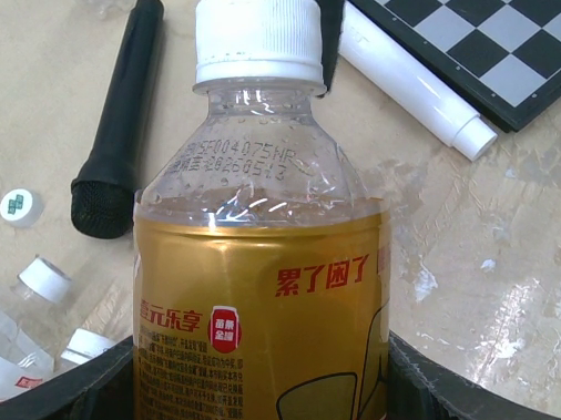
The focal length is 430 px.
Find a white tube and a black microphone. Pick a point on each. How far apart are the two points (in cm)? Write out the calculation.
White tube: at (370, 51), depth ≈ 33.7 cm
Black microphone: at (104, 187), depth ≈ 30.6 cm
Difference in the image plane ≈ 22.5 cm
Depth difference = 33.7 - 30.6 = 3.1 cm
Distance = √(difference in the image plane² + depth difference²) = √(22.5² + 3.1²) = 22.7 cm
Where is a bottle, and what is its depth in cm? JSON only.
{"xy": [263, 234], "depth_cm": 8.2}
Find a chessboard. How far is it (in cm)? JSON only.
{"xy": [511, 51], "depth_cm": 33.4}
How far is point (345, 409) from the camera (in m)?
0.095
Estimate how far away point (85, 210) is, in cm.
30.7
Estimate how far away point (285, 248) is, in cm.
8.3
